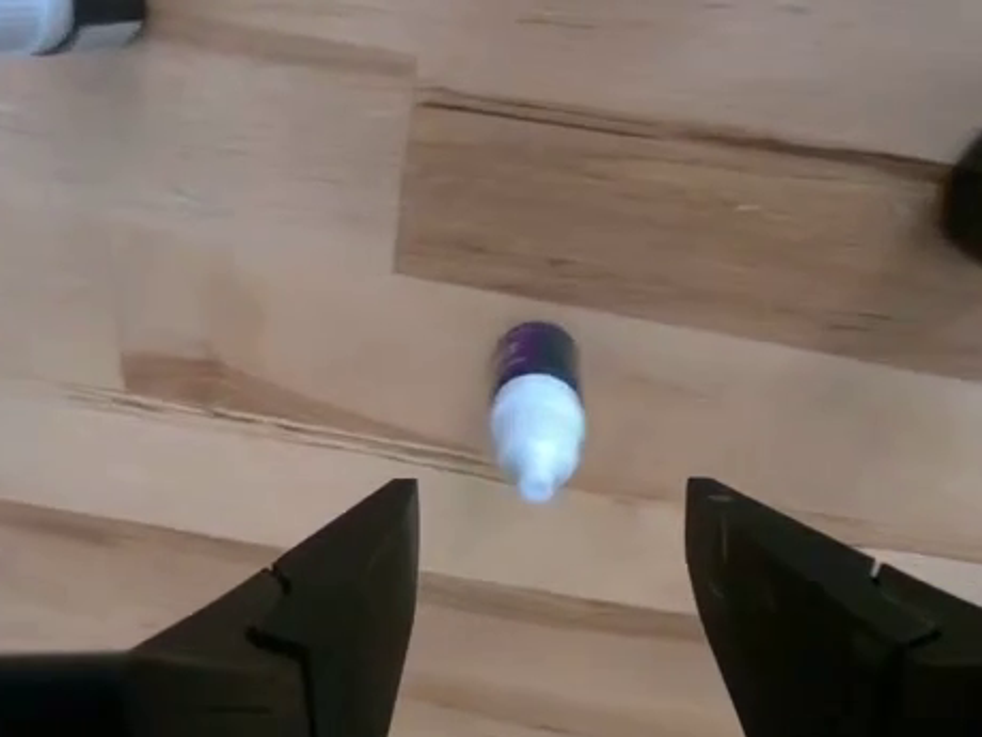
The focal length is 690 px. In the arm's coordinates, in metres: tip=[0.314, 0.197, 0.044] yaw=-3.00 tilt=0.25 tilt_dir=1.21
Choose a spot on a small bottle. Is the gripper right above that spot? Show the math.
Small bottle: pixel (536, 396)
Going straight down, the gripper lands at: (559, 438)
Error right in the picture ≈ -0.005 m
Error up in the picture ≈ 0.004 m
Picture right, in the arm's axes = (cos(yaw), sin(yaw)) = (cos(-3.00), sin(-3.00)) = (-0.990, -0.141)
Picture up, in the arm's axes = (-sin(yaw), cos(yaw)) = (0.141, -0.990)
Move = error right × picture right + error up × picture up = -0.005 × (-0.990, -0.141) + 0.004 × (0.141, -0.990) = (0.006, -0.003) m
New position = tip + move = (0.314, 0.197) + (0.006, -0.003) = (0.320, 0.194) m
Length of the move = √(0.006² + (-0.003)²) = 0.007 m
Lined up (within 0.02 m)? 0.007 < 0.02, so yes
